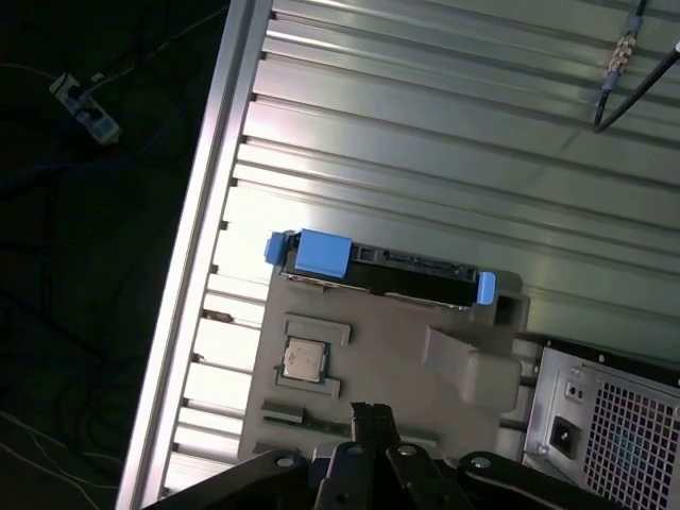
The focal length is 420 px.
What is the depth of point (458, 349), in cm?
26.3
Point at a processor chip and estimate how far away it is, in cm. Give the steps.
Pixel: (305, 355)
Edge pixels: (284, 356), (324, 363)
Apparent span = √((324 − 284)² + (363 − 356)²) = 41 px
Actual span ≈ 3.5 cm
Depth = focal length × actual span ÷ apparent span = 420 × 3.5 ÷ 41 = 35.9 cm
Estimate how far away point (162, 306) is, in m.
0.37
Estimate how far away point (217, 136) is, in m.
0.38
